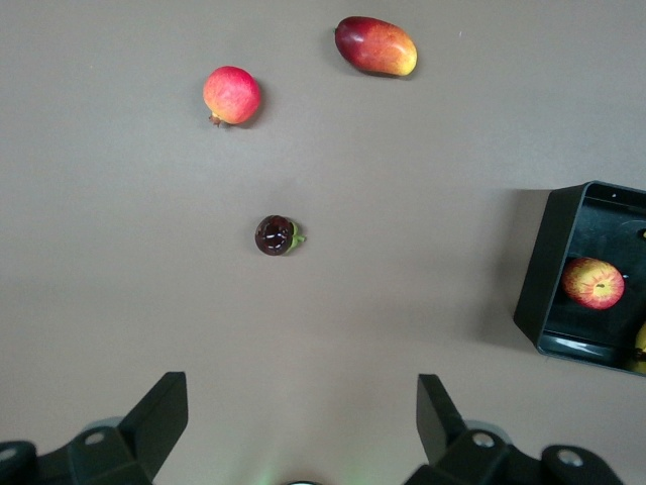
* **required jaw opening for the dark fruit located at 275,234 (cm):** 7.0
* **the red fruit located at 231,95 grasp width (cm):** 8.2
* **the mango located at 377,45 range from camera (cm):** 53.2
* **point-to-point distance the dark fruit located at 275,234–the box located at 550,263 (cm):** 39.4
